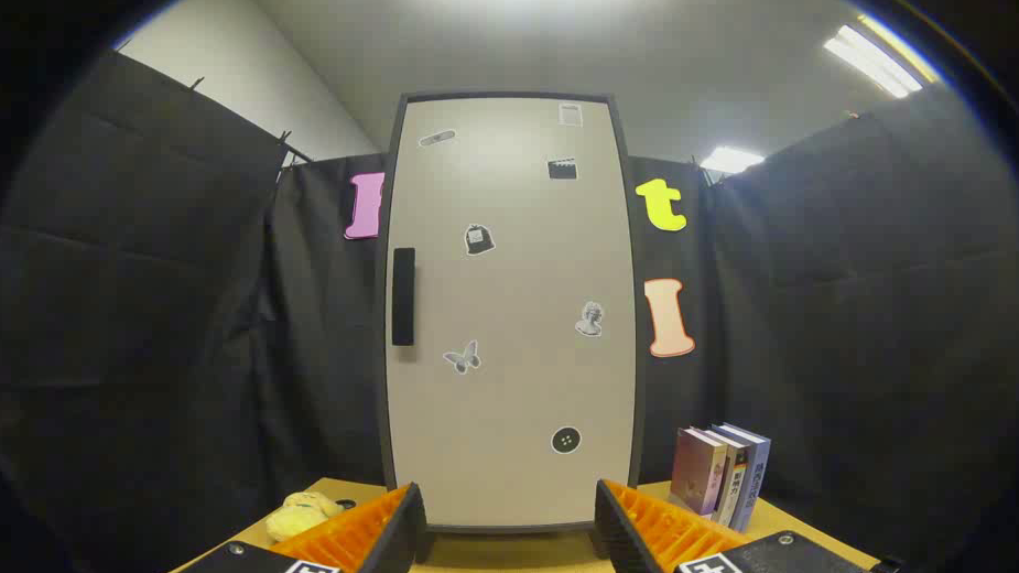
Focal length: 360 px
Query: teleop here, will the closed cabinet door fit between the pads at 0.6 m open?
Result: yes
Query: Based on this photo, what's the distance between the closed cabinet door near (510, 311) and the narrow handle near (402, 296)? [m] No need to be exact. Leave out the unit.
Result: 0.14
